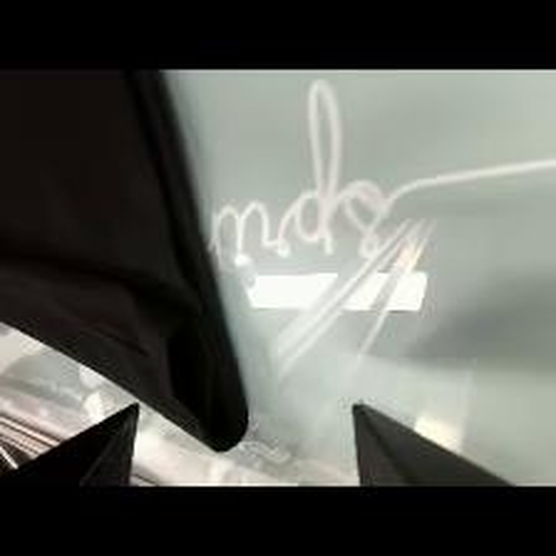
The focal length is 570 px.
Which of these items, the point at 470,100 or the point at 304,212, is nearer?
the point at 470,100

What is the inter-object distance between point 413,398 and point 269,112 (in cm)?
10.2

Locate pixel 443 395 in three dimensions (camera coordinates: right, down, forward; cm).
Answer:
(6.3, 2.7, 17.7)

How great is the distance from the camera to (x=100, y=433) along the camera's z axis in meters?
0.16

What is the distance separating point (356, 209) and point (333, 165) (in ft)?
0.04

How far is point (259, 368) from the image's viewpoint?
0.772 feet

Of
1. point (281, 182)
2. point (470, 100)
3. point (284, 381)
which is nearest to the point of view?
point (470, 100)

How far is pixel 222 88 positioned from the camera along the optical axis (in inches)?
5.98

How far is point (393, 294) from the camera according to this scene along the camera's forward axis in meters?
0.16

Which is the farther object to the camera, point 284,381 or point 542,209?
point 284,381

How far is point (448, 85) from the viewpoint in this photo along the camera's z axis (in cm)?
11.6

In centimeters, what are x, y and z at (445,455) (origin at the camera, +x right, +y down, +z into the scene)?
(5.4, 3.9, 15.0)

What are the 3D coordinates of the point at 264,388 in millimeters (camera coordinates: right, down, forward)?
(10, 34, 244)

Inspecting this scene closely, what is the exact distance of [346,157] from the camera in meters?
0.14

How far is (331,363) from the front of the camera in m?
0.20

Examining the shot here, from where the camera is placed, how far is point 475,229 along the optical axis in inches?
5.21

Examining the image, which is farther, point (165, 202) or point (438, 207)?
point (165, 202)

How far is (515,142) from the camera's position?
11.5 centimetres

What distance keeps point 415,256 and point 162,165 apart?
0.09 metres

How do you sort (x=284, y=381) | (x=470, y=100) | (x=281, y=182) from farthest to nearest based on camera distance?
(x=284, y=381) → (x=281, y=182) → (x=470, y=100)

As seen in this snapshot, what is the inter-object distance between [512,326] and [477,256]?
0.02 m

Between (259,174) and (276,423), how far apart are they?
13.1cm

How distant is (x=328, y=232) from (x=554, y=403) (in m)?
0.07
